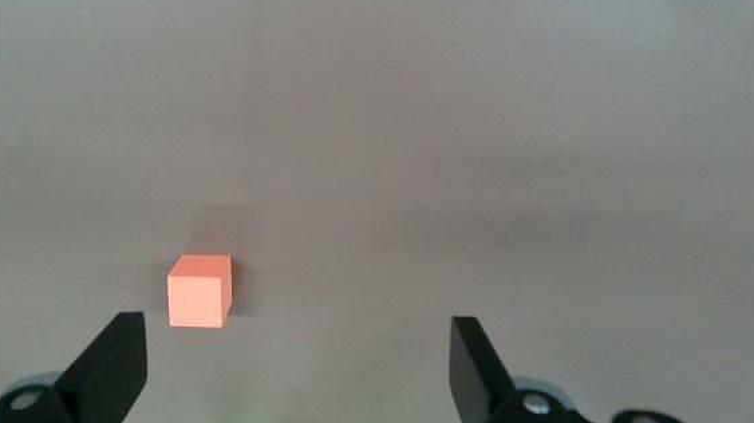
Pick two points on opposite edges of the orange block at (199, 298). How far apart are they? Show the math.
Real size ≈ 8.3 cm
Edges: (199, 255), (199, 327)
Apparent size = 327 − 255 = 72 px
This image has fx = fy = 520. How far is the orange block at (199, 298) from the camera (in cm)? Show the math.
Distance = focal length × real size ÷ apparent size = 520 × 8.3 ÷ 72 = 59.9 cm
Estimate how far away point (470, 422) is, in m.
0.13
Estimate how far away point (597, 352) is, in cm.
67.0
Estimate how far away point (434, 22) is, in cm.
57.7
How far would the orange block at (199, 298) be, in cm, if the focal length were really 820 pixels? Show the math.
Distance = focal length × real size ÷ apparent size = 820 × 8.3 ÷ 72 = 94.5 cm
